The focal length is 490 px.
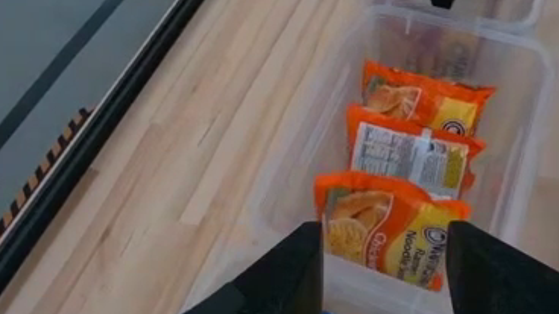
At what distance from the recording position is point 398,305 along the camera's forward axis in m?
0.329

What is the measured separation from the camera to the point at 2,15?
220.6cm

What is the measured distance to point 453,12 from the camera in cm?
44.5

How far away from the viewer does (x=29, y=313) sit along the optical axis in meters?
0.511

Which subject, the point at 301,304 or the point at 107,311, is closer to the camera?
the point at 301,304

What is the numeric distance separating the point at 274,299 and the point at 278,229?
1.010 feet

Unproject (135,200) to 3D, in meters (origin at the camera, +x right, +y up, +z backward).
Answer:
(-0.154, -0.048, -0.561)

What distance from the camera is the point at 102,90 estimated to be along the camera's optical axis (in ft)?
6.207

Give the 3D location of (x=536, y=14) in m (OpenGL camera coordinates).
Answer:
(0.240, 0.134, -0.431)

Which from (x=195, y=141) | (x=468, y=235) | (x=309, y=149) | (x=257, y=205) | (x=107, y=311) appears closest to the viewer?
(x=468, y=235)

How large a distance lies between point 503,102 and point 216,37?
0.388m

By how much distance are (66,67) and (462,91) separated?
1855 millimetres

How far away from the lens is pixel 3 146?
5.985 ft

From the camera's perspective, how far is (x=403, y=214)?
37.1 cm

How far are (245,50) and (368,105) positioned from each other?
259 millimetres

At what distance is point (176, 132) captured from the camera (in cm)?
60.3

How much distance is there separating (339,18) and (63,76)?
157.2cm

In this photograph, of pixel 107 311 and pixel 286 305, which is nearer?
pixel 286 305

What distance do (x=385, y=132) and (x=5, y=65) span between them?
2.009 metres

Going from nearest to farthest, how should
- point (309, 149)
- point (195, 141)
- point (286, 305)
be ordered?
point (286, 305) → point (309, 149) → point (195, 141)

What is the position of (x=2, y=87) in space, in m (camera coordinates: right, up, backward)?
(-1.022, 0.260, -1.981)

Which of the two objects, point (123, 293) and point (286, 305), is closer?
point (286, 305)

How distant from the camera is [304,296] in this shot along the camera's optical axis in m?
0.082
